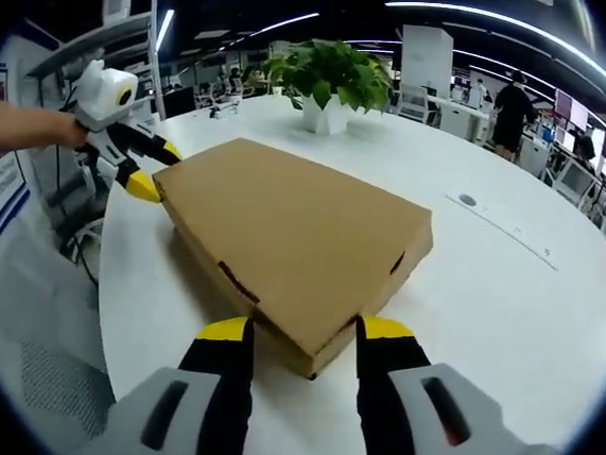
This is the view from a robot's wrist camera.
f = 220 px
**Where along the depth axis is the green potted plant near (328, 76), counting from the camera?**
about 47.9cm

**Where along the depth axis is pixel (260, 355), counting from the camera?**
about 16.9cm

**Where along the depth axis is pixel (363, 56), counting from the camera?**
about 46.4cm

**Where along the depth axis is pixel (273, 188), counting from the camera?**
about 18.9cm

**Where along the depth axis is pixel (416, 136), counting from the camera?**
about 66.1cm

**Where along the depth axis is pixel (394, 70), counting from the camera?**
about 430.2cm

